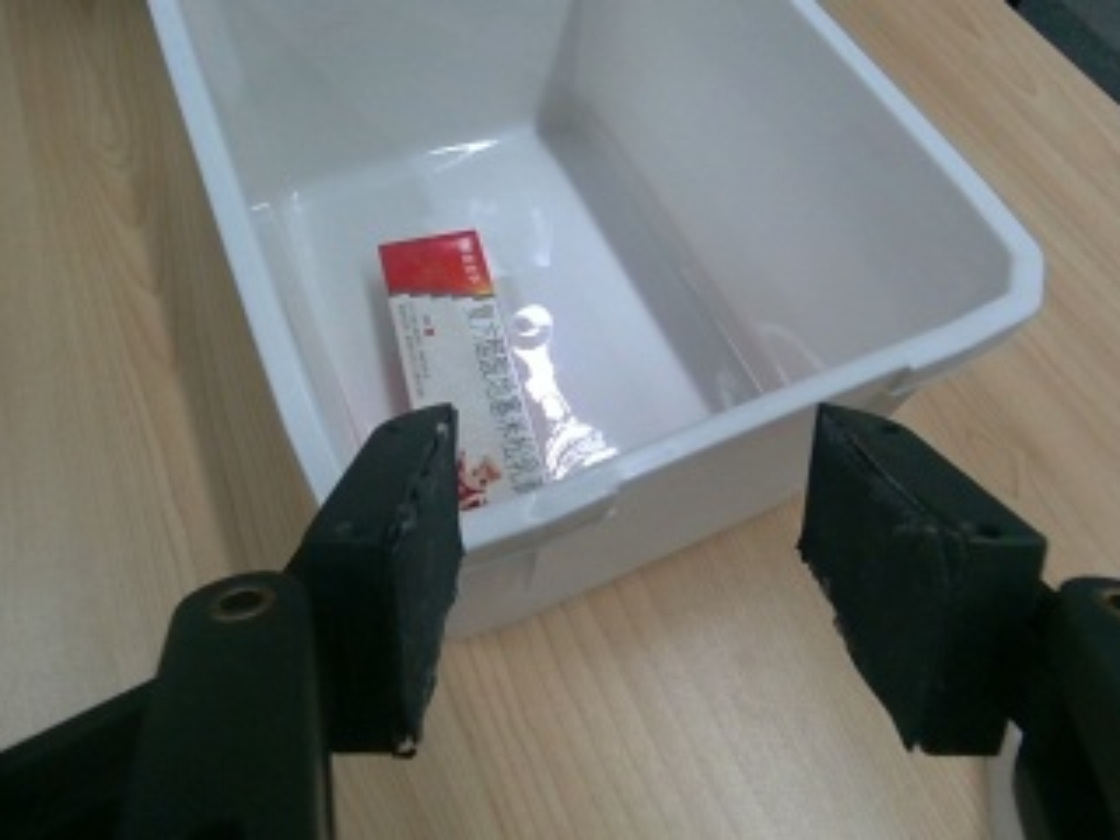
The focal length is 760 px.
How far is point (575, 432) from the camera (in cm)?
29.3
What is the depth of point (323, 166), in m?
0.331
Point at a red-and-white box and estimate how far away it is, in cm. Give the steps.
Pixel: (467, 358)
Edges: (408, 382), (506, 354)
Size in pixels = √((506 - 408)² + (382 - 354)²) = 102 px
Actual size ≈ 3.6 cm
Distance from the camera = focal length · actual size / size in pixels = 760 · 3.6 / 102 = 26.8 cm
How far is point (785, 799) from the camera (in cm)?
24.0
